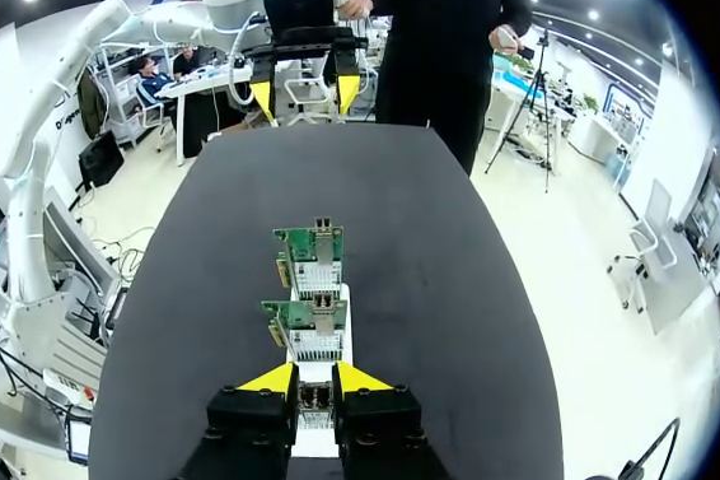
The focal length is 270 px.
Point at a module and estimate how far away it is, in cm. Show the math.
Pixel: (309, 262)
Endpoints: (278, 262), (342, 256)
Span in pixels = sqrt((342 - 278)**2 + (262 - 256)**2) = 64 px
True span ~ 6.6 cm
Distance from the camera = focal length * true span / span in pixels = 270 * 6.6 / 64 = 27.8 cm
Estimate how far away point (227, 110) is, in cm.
207.4
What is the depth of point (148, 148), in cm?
258.3
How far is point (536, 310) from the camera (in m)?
1.14
